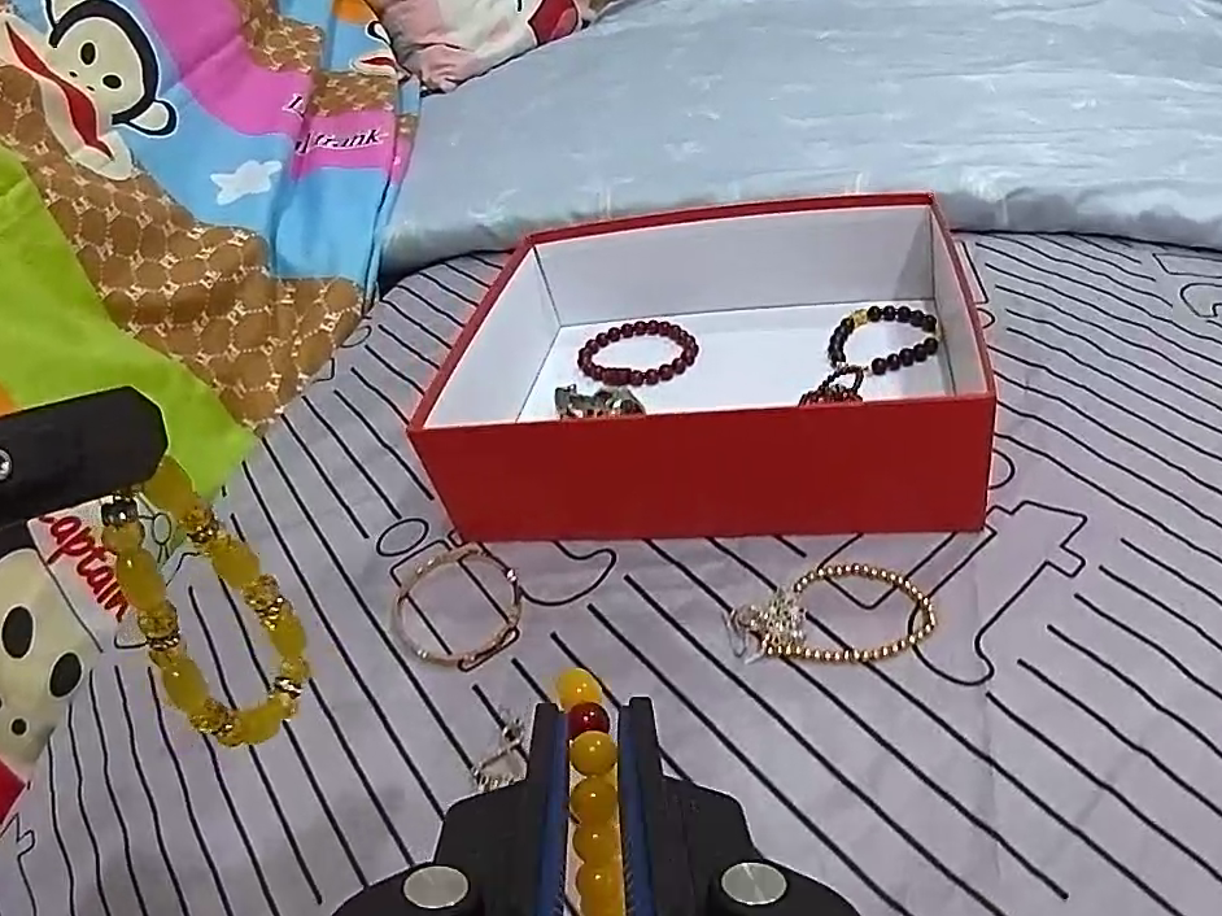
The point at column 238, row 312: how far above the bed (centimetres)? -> 4
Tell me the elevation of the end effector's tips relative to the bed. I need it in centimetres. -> 12
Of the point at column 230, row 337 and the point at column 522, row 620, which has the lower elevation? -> point at column 522, row 620
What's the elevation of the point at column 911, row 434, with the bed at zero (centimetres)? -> 5
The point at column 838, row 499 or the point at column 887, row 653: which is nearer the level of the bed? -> point at column 887, row 653
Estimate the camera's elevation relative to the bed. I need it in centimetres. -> 24
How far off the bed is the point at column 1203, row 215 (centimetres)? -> 2
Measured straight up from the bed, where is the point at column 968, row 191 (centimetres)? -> 3
